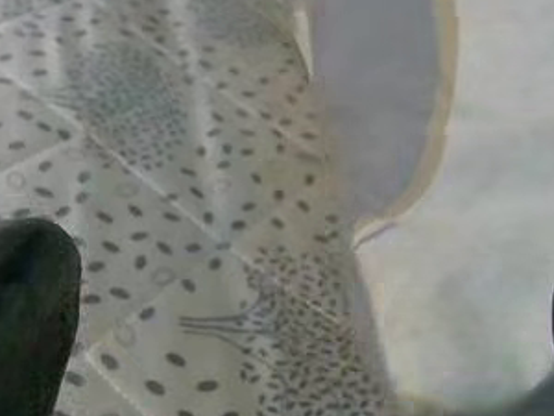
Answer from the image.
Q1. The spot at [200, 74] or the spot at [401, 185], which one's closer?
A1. spot at [401, 185]

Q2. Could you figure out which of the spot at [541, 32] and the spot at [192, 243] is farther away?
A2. spot at [192, 243]

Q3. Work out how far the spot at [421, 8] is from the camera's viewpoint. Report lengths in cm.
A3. 33.0

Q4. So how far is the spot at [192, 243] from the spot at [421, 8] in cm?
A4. 14.8

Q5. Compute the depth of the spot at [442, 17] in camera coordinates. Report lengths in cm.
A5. 32.0

